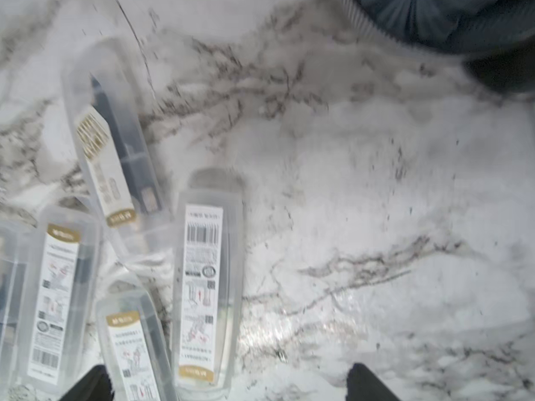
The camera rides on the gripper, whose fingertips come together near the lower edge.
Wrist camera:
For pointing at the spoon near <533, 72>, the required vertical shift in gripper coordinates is up.
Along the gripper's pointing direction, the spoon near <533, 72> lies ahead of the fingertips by 9.9 cm.
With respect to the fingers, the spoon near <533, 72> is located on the right.
